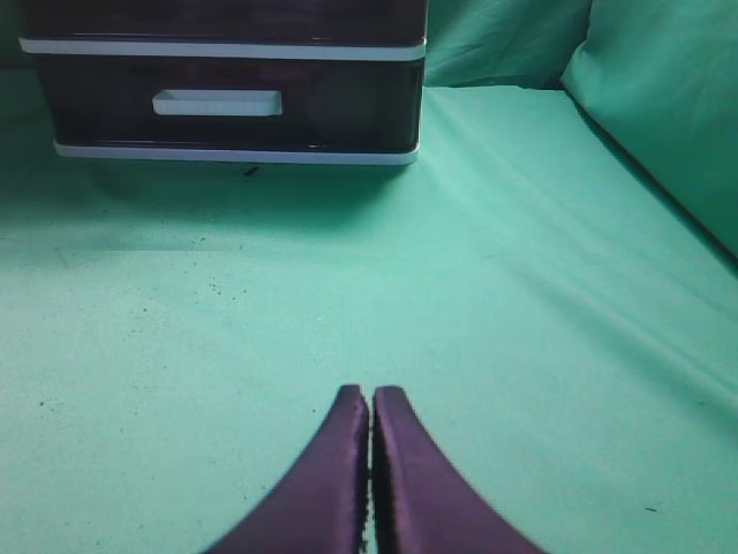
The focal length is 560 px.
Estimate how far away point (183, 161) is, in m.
0.411
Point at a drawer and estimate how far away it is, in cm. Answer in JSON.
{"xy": [144, 100], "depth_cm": 37.2}
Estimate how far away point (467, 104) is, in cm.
50.4
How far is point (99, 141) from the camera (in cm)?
38.9
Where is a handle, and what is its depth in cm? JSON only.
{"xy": [170, 103], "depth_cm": 36.6}
